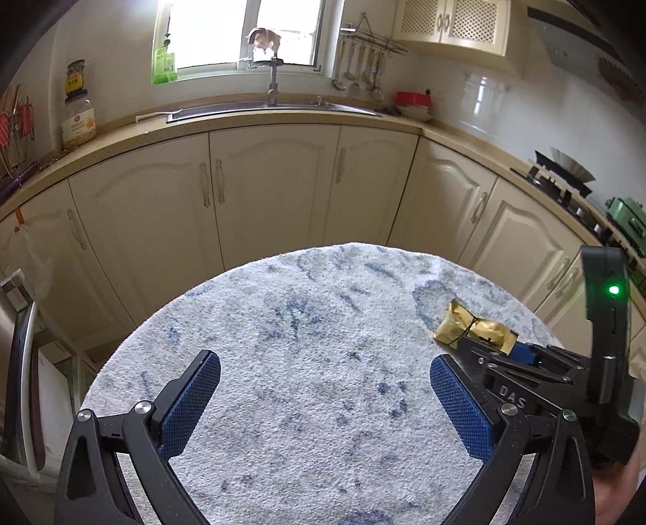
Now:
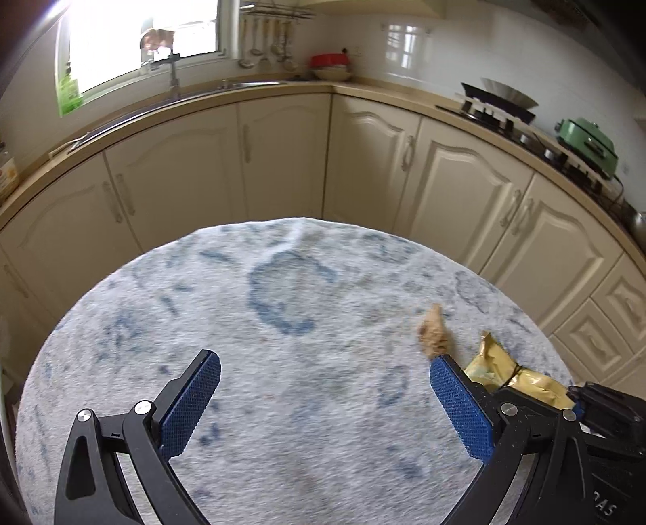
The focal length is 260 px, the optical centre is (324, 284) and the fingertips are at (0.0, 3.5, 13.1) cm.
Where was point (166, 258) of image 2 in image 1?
[332, 260]
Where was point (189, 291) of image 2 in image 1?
[365, 294]
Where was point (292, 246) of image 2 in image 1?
[438, 278]
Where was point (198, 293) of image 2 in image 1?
[374, 298]
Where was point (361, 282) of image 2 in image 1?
[482, 314]
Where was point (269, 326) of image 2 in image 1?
[433, 333]
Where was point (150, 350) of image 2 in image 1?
[337, 337]
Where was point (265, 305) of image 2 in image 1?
[428, 317]
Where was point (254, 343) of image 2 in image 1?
[426, 343]
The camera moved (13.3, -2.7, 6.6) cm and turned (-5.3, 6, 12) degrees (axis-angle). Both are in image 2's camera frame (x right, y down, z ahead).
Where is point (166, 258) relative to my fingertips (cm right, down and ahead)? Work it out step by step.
Same point in image 1: (332, 260)
Lens distortion: too large to triangulate
Depth ≈ 23.5 cm
Right of the camera ≈ -16.6 cm
Down from the camera ≈ -2.8 cm
From the fingertips = (right, down, depth) − fingertips = (-16.6, -2.8, 23.5) − (0.0, 3.5, 13.1) = (-16.6, -6.3, 10.4) cm
Between the fingers? no
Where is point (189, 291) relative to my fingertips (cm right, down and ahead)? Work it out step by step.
Same point in image 1: (365, 294)
Lens distortion: too large to triangulate
Depth ≈ 20.8 cm
Right of the camera ≈ -12.0 cm
Down from the camera ≈ 0.6 cm
From the fingertips = (right, down, depth) − fingertips = (-12.0, 0.6, 20.8) − (0.0, 3.5, 13.1) = (-12.0, -2.9, 7.7) cm
Between the fingers? no
